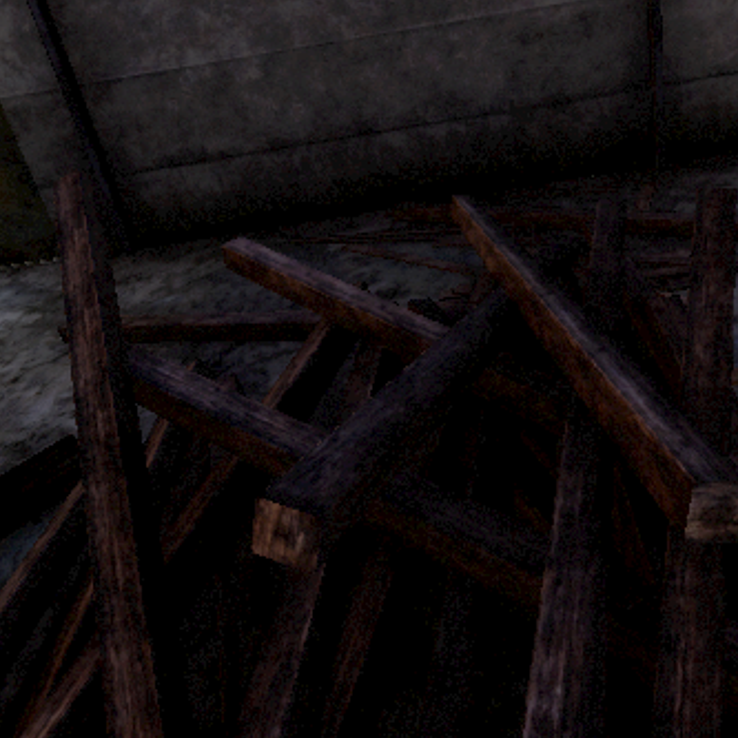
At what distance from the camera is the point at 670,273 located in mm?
6916

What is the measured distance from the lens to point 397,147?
1000cm

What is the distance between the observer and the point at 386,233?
31.2 feet

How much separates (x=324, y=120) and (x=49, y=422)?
5.25 metres

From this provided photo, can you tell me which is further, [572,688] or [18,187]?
[18,187]

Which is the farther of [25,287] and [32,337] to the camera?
[25,287]

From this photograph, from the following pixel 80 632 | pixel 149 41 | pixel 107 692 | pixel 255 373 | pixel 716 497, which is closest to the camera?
pixel 716 497

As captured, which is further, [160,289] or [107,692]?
[160,289]

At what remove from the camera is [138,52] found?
9.59m

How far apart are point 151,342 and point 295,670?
230 inches

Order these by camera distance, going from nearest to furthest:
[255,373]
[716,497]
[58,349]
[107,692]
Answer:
[716,497] < [107,692] < [255,373] < [58,349]

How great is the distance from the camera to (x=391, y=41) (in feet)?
30.1

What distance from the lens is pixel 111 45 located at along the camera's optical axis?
9574mm

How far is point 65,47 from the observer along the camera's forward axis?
9.65 meters

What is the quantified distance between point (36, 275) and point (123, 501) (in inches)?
327

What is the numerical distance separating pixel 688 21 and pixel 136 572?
9244mm

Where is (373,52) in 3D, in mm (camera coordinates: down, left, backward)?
(-4365, -62, -9281)

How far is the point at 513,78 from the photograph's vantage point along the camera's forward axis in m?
9.30

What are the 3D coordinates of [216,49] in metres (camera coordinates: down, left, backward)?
(-4.37, 2.07, -9.47)

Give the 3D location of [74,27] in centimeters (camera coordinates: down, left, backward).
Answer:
(-460, 391, -949)

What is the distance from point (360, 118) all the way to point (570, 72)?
3061 millimetres

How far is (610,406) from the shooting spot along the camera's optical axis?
10.2 ft

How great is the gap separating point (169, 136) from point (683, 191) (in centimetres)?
724
